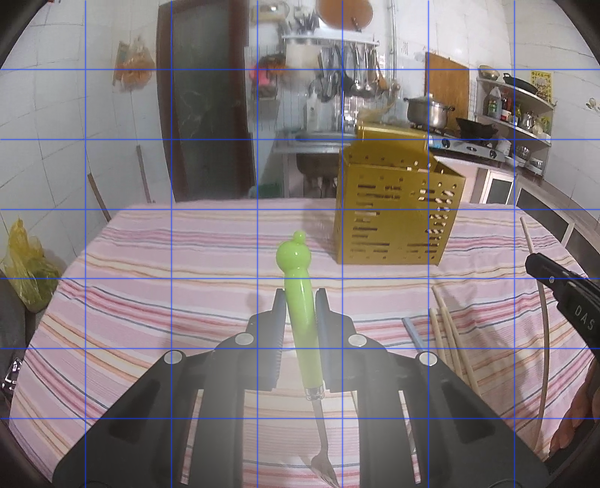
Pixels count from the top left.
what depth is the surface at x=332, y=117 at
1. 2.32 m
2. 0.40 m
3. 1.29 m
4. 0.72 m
3
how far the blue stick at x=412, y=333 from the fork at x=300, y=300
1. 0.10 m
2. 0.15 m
2
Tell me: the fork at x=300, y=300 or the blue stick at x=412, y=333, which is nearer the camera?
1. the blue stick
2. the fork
2
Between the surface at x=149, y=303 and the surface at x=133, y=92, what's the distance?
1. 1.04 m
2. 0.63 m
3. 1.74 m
3
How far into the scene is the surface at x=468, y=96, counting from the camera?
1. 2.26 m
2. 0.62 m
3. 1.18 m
3
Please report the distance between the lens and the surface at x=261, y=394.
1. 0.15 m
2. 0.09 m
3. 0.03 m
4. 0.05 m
1
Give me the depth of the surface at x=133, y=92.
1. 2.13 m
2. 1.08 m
2
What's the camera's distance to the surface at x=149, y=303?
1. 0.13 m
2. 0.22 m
2
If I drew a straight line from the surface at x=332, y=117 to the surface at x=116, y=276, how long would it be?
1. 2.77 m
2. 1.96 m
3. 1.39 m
3
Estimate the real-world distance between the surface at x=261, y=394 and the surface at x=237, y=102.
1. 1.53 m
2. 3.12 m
1
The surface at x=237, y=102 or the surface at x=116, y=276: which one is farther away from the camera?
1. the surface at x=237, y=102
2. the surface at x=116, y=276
1
